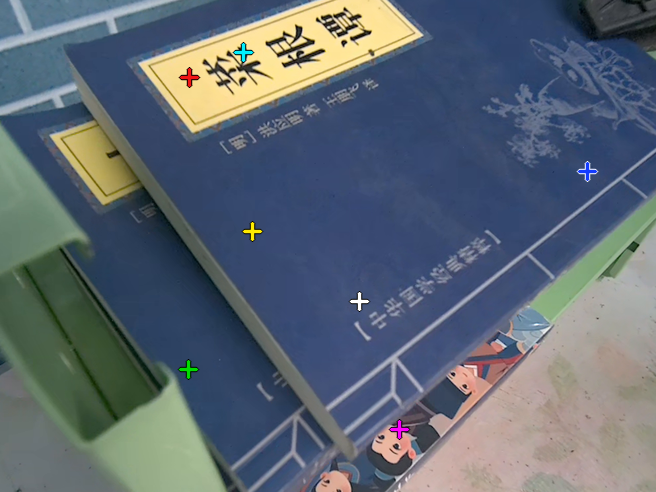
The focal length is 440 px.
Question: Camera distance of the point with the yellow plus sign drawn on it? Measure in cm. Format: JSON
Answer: {"estimate_cm": 11.7}

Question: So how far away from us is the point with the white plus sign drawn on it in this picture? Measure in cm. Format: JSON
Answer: {"estimate_cm": 10.9}

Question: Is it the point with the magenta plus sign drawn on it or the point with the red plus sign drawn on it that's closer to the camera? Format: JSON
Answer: {"estimate": "point with the red plus sign drawn on it"}

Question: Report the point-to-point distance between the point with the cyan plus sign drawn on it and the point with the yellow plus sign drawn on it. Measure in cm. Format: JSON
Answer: {"estimate_cm": 7.1}

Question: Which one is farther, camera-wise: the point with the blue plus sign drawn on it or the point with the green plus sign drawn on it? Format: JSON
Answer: {"estimate": "point with the blue plus sign drawn on it"}

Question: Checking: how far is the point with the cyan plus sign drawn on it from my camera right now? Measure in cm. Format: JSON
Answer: {"estimate_cm": 15.8}

